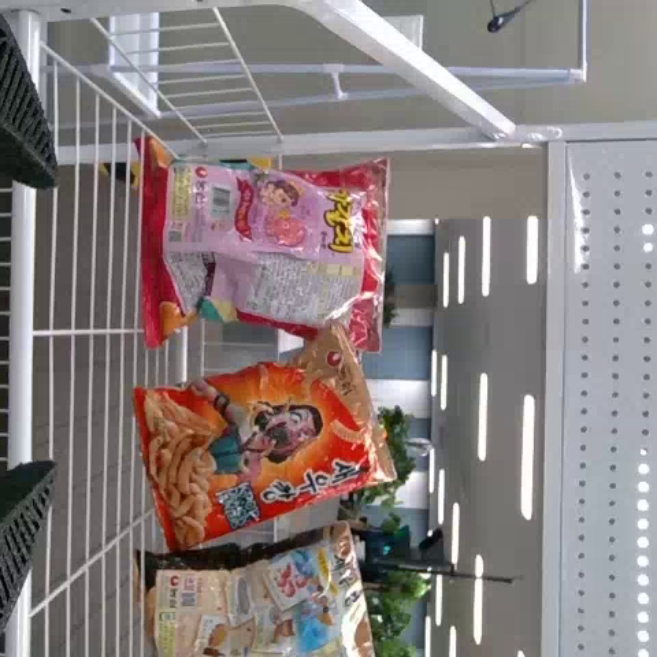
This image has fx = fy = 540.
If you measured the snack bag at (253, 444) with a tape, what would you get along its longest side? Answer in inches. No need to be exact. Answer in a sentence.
The actual length of the snack bag at (253, 444) is close to 8 in.
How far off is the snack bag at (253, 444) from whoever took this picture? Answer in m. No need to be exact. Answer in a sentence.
The distance between the lens and the snack bag at (253, 444) is 0.44 m.
